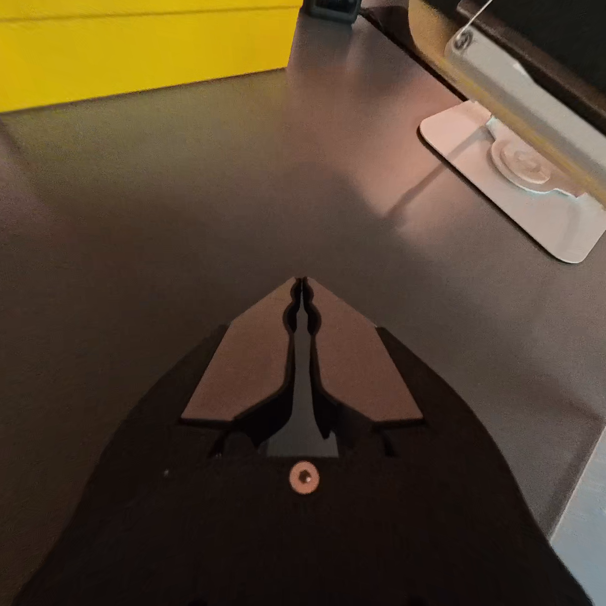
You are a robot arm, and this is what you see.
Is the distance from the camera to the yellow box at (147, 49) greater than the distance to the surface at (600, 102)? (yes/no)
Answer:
yes
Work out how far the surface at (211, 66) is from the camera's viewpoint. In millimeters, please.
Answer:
242 millimeters
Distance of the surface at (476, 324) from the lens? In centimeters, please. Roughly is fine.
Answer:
20 centimeters
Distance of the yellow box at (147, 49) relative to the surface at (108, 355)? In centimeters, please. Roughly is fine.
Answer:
24 centimeters
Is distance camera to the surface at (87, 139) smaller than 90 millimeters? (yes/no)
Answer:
no
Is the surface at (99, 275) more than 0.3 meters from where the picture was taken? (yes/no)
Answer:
no
